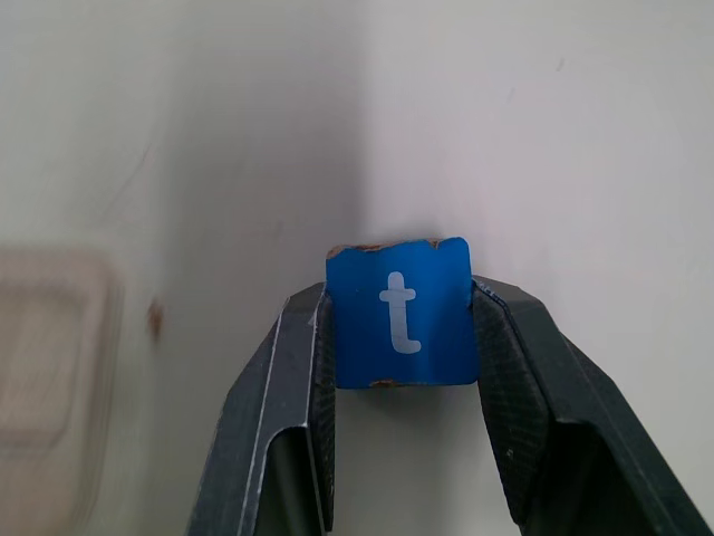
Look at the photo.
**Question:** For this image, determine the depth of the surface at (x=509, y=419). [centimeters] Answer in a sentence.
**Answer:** Relative to the camera, the surface at (x=509, y=419) sits at a depth of 7 centimeters.

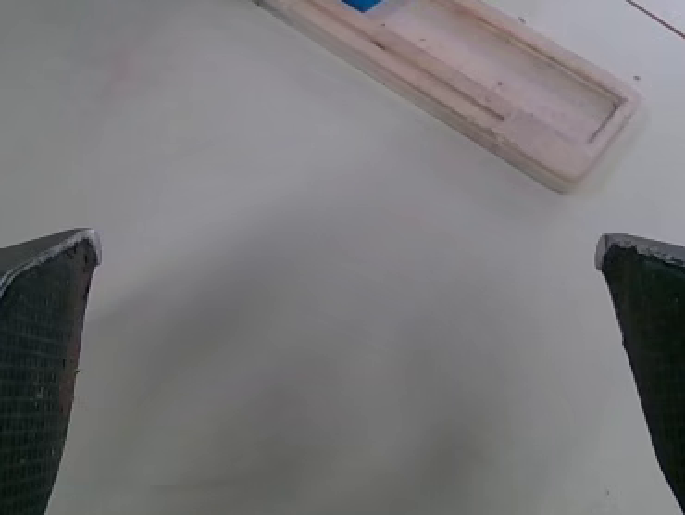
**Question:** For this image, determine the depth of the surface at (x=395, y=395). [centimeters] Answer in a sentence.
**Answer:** Relative to the camera, the surface at (x=395, y=395) sits at a depth of 18 centimeters.

